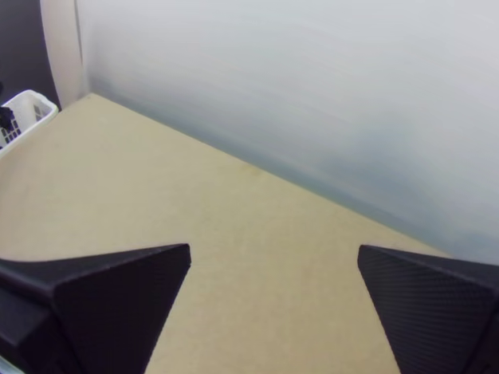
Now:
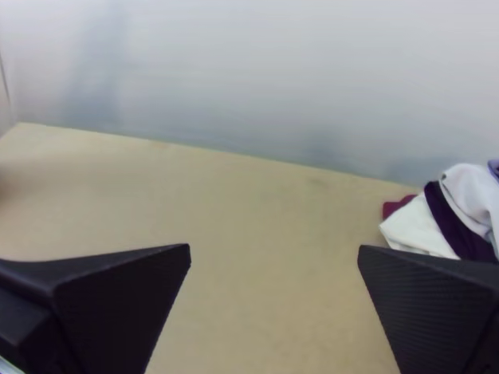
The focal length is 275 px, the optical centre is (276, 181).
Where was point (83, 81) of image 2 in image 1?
[167, 66]
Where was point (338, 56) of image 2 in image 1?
[450, 124]
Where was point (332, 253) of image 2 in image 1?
hidden
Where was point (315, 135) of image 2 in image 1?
[403, 190]
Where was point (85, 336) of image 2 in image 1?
on the gripper
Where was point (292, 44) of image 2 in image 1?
[410, 98]
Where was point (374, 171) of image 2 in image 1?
[445, 235]
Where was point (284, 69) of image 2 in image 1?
[394, 121]
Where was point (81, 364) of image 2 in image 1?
on the gripper
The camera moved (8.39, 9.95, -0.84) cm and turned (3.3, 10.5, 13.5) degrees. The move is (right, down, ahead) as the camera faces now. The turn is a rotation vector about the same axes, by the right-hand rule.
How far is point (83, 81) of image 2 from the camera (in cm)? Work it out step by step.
Match in image 1: (167, 66)
Lens distortion: too large to triangulate
Depth by eye ≈ 59.0 cm
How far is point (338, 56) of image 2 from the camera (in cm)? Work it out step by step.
Match in image 1: (450, 124)
Lens distortion: too large to triangulate
Depth by eye ≈ 47.1 cm
